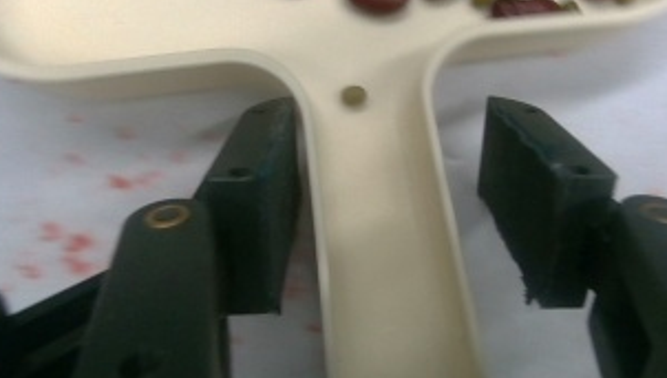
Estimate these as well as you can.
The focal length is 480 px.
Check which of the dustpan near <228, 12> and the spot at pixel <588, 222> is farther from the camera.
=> the dustpan near <228, 12>
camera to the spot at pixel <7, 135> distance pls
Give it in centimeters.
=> 11.4 cm
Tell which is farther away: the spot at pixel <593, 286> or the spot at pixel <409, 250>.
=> the spot at pixel <409, 250>
